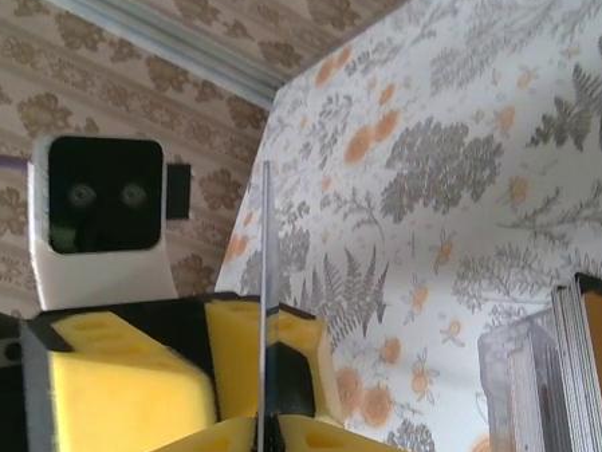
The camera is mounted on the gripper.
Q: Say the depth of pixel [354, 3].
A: around 25 inches
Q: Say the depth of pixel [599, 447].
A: around 6 inches
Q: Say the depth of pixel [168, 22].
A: around 30 inches
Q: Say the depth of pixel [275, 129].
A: around 29 inches
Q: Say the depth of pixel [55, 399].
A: around 4 inches
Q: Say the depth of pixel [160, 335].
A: around 7 inches
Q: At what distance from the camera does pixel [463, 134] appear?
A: around 15 inches
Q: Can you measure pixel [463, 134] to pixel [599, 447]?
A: around 11 inches
